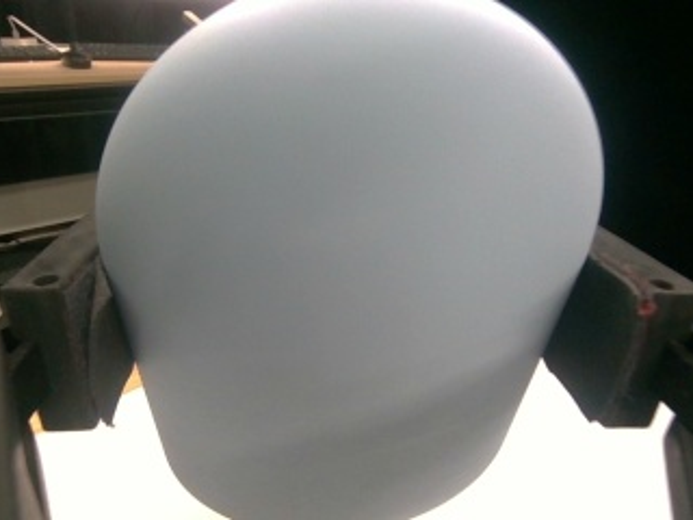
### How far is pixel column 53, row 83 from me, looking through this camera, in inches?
33.4 in.

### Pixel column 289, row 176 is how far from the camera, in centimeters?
6.4 cm.

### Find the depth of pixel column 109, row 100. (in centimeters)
90.0 cm.

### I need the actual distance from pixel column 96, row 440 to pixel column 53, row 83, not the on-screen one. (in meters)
0.832 m.

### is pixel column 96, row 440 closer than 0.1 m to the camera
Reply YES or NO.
NO.

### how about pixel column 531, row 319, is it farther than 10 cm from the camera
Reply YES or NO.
NO.

